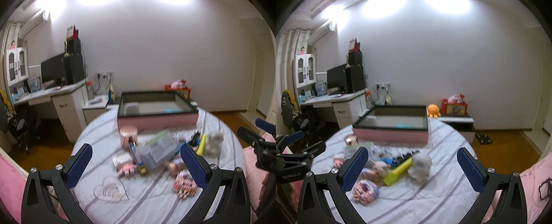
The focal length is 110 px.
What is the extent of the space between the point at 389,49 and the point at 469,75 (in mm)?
1176

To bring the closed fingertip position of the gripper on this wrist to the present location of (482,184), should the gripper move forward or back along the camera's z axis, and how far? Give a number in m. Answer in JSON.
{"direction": "back", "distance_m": 0.077}

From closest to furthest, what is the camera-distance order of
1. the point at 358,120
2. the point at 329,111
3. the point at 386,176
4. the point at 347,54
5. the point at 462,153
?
the point at 462,153 < the point at 386,176 < the point at 358,120 < the point at 347,54 < the point at 329,111

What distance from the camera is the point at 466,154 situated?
0.284ft

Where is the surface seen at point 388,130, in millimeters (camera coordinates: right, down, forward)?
(-77, 38, 335)

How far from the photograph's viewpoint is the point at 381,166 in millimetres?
208

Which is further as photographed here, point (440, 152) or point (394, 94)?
point (394, 94)

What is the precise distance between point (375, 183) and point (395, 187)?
47 mm

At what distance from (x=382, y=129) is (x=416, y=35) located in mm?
1399

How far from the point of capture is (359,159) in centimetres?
8.5

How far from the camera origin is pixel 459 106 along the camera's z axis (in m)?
1.252

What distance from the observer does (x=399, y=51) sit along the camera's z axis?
1230mm

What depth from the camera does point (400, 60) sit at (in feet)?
4.215

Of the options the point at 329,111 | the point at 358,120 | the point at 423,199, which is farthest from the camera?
the point at 329,111

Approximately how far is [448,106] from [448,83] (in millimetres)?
348

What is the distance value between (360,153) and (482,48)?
5.903ft

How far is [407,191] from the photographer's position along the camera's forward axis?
0.609ft

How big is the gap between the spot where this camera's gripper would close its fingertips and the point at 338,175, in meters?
0.092

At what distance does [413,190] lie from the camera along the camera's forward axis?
190mm

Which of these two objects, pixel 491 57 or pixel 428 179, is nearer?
pixel 428 179

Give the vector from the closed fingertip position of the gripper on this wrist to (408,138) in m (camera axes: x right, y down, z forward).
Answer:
(-0.012, 0.031, 0.213)

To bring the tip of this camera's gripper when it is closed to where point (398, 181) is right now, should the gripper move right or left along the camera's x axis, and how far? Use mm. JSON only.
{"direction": "left", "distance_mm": 31}

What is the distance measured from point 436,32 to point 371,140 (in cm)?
150.6

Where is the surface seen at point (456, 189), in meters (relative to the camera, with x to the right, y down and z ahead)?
(0.098, 0.154, 0.180)

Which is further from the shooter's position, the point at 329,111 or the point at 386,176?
the point at 329,111

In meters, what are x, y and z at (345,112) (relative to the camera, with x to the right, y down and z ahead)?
(-0.796, -0.068, 1.094)

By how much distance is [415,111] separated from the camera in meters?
0.536
